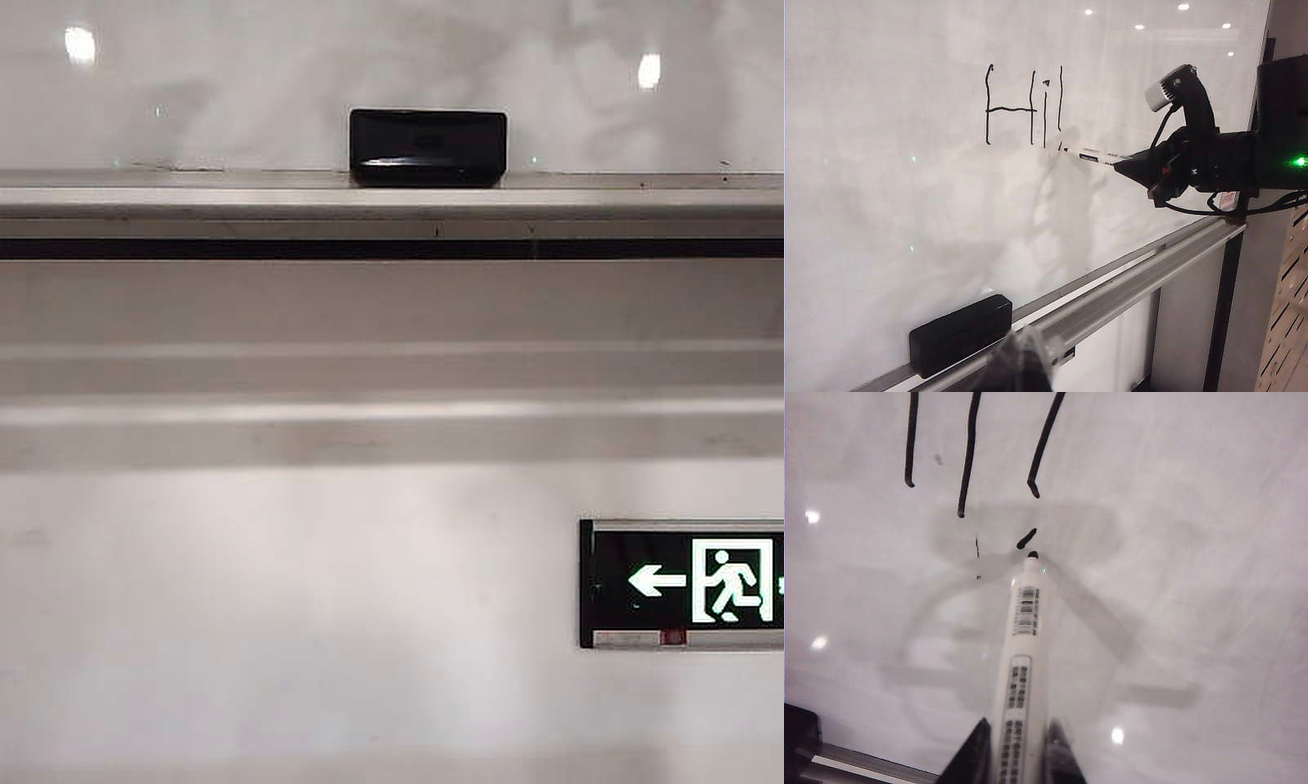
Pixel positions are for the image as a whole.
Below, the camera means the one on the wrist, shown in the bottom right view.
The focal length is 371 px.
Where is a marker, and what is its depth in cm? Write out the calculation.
Position in the image: (1021, 653)
Edge pixels: (1000, 667), (1046, 668)
Size in pixels = √((1046 − 1000)² + (668 − 667)²) = 46 px
Physical size ≈ 1.3 cm
Distance from the camera = focal length × physical size / size in pixels = 371 × 1.3 / 46 = 10.5 cm
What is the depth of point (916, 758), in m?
0.283
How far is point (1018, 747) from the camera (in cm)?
8.5
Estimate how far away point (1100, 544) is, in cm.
16.1
